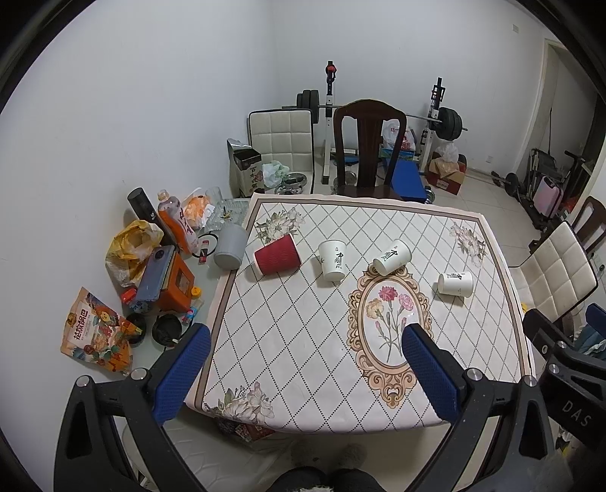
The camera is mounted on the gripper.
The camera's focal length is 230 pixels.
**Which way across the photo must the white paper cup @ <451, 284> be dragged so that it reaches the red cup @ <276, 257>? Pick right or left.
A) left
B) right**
A)

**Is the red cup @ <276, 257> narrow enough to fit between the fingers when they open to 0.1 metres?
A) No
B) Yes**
B)

